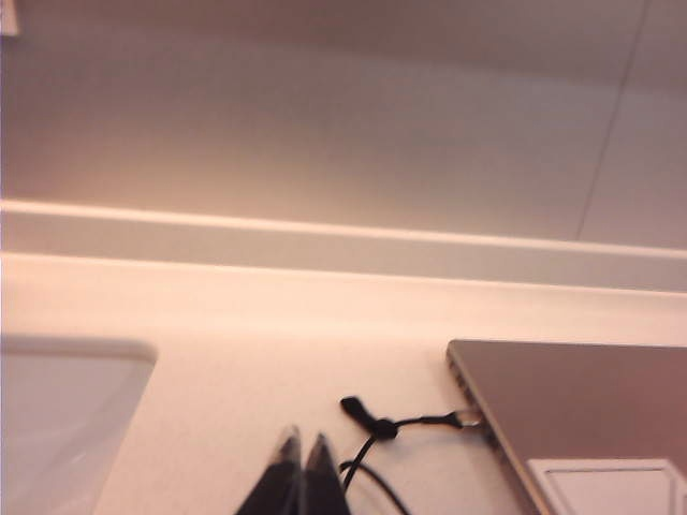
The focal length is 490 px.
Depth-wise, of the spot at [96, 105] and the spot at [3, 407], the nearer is the spot at [3, 407].
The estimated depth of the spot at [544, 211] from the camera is 57 cm.
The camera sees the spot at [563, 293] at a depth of 57 cm.
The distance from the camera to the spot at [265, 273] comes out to 53 cm.
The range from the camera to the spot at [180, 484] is 27 cm.
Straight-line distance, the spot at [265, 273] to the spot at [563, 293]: 34 cm.
